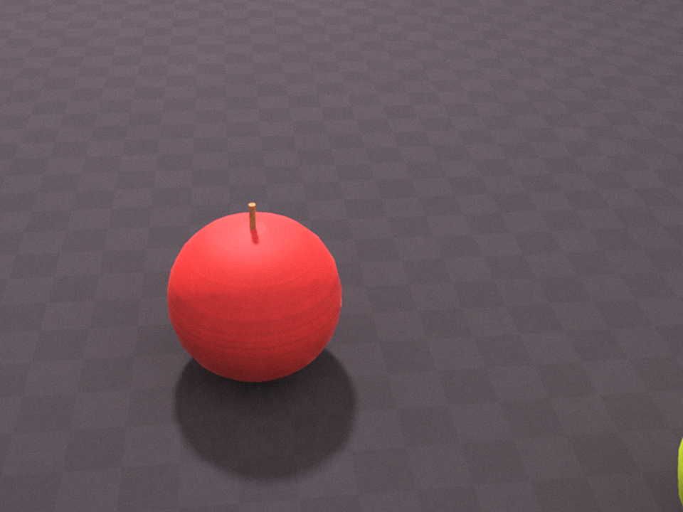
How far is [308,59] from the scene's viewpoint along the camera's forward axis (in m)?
0.646

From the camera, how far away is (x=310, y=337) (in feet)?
1.061

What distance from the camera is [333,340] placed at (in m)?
0.372

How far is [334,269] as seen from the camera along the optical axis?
337 millimetres

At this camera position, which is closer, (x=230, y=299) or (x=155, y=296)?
(x=230, y=299)

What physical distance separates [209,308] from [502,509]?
0.123m

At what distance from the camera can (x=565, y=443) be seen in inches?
12.79

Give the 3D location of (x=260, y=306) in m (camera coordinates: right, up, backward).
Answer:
(-0.029, -0.018, -0.311)

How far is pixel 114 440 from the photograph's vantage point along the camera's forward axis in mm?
320

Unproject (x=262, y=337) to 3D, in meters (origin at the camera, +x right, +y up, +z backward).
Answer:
(-0.028, -0.029, -0.314)

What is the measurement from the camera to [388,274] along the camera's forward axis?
41.4 cm

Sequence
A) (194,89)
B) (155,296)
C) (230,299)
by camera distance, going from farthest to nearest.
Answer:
(194,89) → (155,296) → (230,299)

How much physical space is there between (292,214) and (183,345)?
0.142m

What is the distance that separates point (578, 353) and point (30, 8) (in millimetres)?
564

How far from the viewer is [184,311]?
0.320 meters

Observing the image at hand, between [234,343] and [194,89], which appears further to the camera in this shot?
[194,89]

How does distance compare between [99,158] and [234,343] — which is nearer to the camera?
[234,343]

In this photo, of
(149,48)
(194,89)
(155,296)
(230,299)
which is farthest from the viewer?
(149,48)

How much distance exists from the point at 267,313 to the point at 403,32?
44.4cm

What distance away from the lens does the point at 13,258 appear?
418 mm

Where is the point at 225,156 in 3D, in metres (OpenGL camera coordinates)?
(-0.067, 0.058, -0.512)

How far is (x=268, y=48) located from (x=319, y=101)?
10.6 cm

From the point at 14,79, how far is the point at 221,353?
0.370 m
